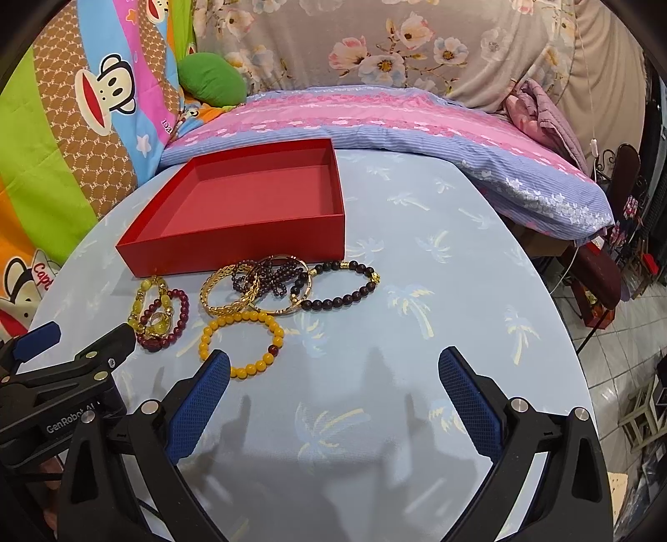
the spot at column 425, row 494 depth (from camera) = 105 mm
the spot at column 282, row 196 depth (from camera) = 329 mm
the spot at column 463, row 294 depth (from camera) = 208 mm
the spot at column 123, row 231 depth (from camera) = 309 mm
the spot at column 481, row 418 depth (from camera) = 69 mm
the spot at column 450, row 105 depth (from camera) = 890 mm
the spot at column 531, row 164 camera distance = 434 mm
